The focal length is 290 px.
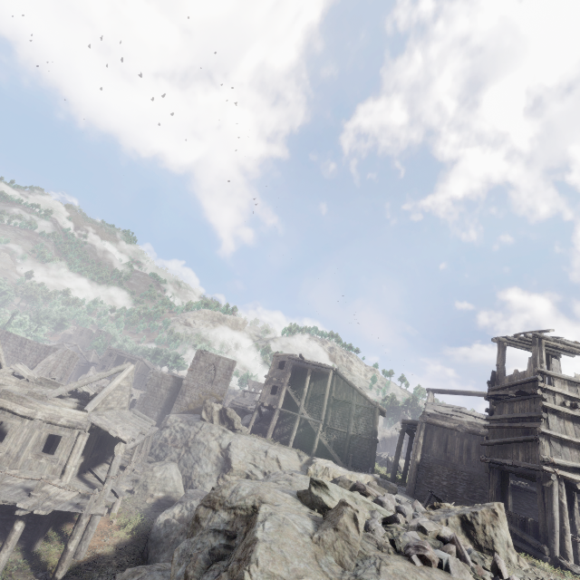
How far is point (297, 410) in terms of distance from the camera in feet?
104

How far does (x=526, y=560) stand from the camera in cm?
935

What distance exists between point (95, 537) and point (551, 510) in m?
20.5

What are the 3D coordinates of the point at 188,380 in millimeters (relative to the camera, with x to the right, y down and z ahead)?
(-14348, 12690, 40812)

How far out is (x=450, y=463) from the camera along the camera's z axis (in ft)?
64.5

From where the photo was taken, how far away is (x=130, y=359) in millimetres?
61812

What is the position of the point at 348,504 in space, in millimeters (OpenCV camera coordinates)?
(1244, 4561, 6172)

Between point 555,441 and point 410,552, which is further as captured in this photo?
point 555,441

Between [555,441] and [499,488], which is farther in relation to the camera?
[499,488]

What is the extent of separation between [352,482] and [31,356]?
4356cm

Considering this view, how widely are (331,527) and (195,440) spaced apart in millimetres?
22990

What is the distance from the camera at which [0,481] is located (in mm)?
11898

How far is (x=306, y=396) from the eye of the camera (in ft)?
105

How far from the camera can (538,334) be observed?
1299cm

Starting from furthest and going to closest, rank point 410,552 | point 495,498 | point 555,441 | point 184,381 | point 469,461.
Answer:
point 184,381 → point 469,461 → point 495,498 → point 555,441 → point 410,552

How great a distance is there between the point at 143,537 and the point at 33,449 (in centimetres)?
776

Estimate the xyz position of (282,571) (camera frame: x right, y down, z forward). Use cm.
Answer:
(-13, 466, 480)

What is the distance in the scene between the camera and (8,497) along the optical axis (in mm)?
11742

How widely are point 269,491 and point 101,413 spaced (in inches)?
551

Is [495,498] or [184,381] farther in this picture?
[184,381]

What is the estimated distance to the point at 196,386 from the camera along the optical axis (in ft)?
133

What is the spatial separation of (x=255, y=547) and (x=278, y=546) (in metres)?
0.42

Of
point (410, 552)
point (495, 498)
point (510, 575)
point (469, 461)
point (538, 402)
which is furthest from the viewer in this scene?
point (469, 461)
